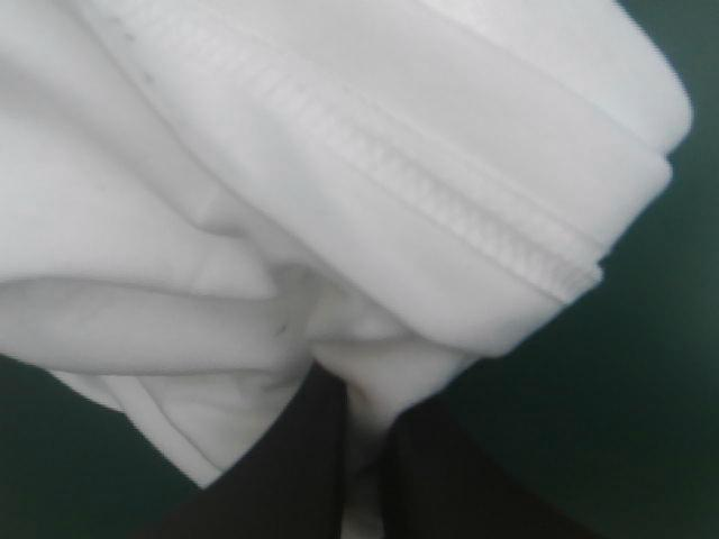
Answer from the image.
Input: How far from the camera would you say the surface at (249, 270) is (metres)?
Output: ~0.095 metres
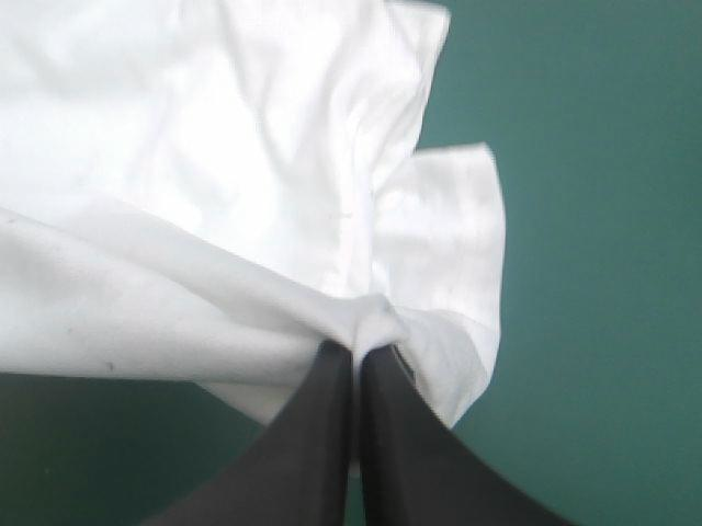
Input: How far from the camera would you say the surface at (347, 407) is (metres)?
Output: ~0.098 metres
